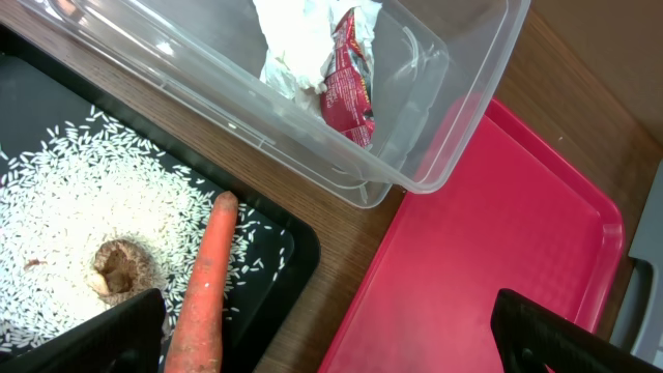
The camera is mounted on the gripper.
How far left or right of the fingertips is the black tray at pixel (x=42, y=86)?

19.7 centimeters left

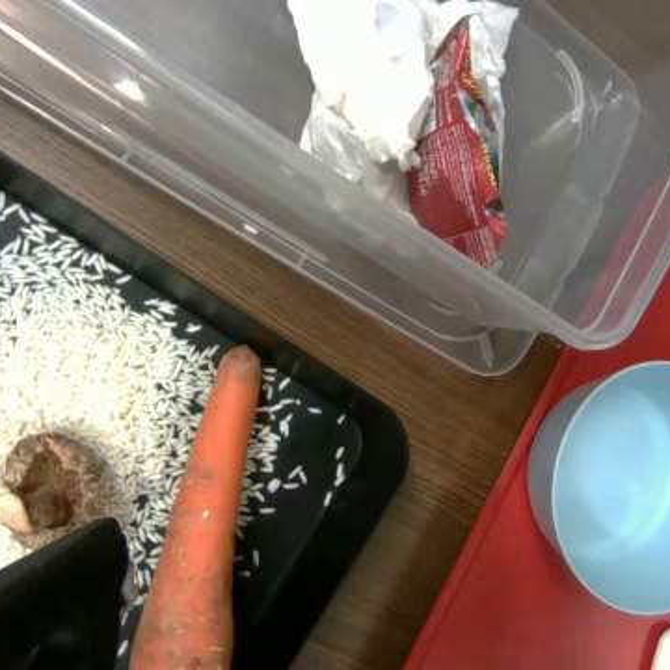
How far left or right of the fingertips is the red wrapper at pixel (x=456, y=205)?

1.3 centimeters right

